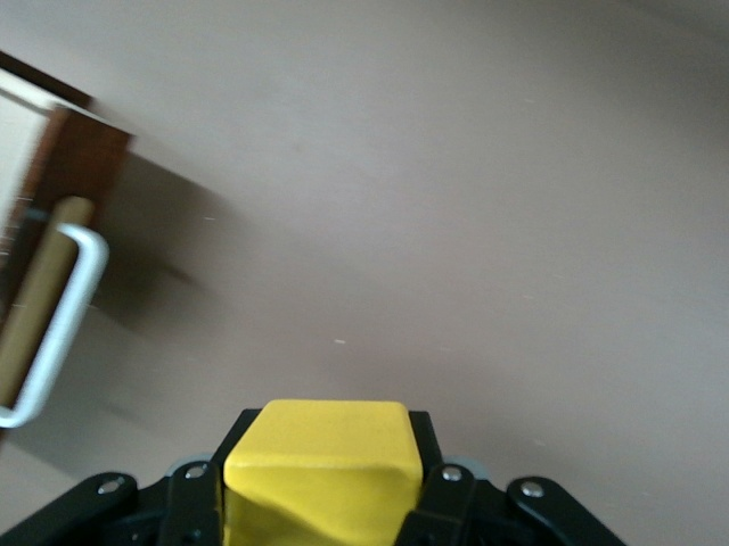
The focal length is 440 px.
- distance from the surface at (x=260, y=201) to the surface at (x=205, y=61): 16.0 cm
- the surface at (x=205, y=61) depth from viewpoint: 46.0 cm
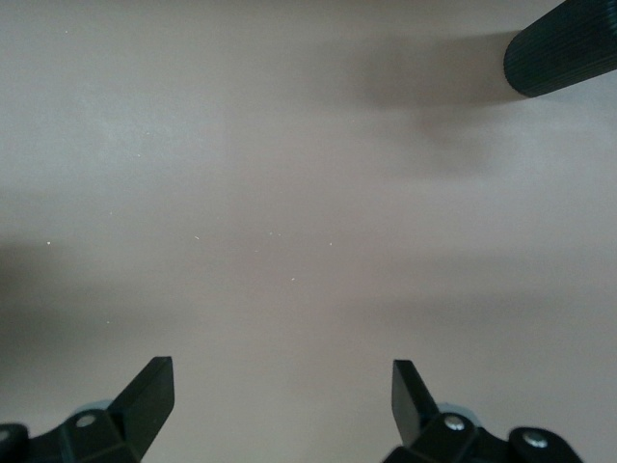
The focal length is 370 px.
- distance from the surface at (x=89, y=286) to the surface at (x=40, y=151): 20.9 cm
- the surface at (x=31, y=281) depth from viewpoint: 56.2 cm
